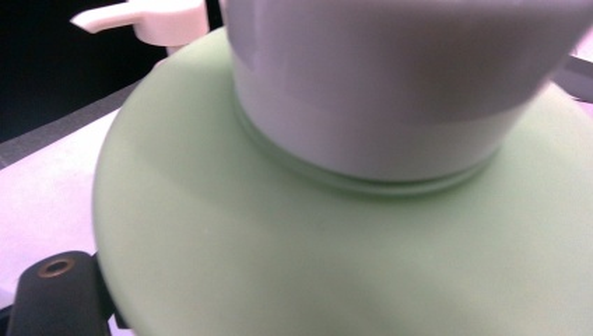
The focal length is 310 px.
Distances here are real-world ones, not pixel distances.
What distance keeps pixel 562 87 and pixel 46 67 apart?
2.051m

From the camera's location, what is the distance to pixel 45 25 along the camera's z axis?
1036 millimetres

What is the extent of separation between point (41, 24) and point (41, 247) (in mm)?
1095

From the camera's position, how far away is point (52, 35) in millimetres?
1063

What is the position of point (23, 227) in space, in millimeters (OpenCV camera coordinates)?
(-290, 64, 321)

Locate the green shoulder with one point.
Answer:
[315, 245]

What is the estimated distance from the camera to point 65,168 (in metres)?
0.374

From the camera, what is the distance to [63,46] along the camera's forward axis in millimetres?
1103

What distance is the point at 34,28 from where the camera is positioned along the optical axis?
3.333 feet

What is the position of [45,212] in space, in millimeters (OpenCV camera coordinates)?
(-277, 49, 334)

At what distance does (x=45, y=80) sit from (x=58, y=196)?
107.1 centimetres

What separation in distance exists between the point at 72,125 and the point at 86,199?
122.6 centimetres

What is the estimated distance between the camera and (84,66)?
1194mm

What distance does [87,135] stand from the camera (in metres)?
0.413

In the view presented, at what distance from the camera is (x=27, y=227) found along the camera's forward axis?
1.054 feet
